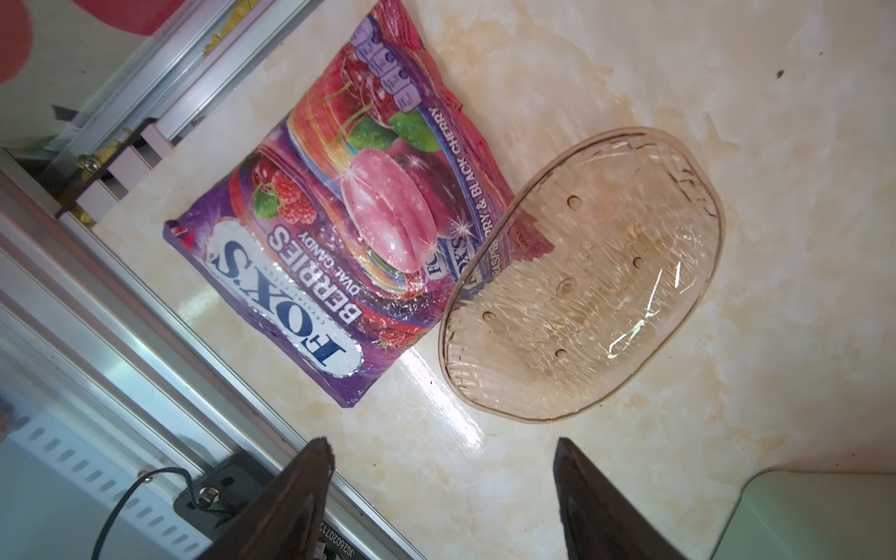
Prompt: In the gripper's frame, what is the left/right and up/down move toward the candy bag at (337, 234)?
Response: left 45 mm, then up 40 mm

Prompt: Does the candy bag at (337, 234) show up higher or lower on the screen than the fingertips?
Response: higher

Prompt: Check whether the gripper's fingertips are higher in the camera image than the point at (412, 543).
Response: yes

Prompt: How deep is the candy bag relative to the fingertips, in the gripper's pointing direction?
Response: 71 mm

